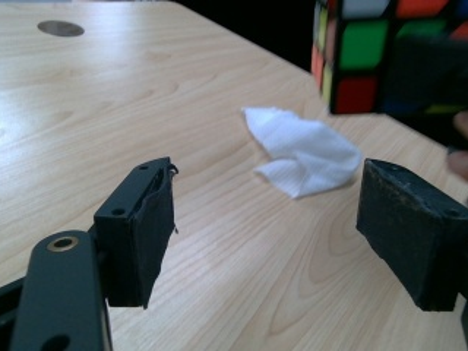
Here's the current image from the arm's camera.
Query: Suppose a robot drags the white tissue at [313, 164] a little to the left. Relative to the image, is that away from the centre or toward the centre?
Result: toward the centre
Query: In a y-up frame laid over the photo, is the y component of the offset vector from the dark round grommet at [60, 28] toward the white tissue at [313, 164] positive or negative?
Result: negative
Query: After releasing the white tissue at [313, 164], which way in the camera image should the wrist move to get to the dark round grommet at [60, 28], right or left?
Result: left
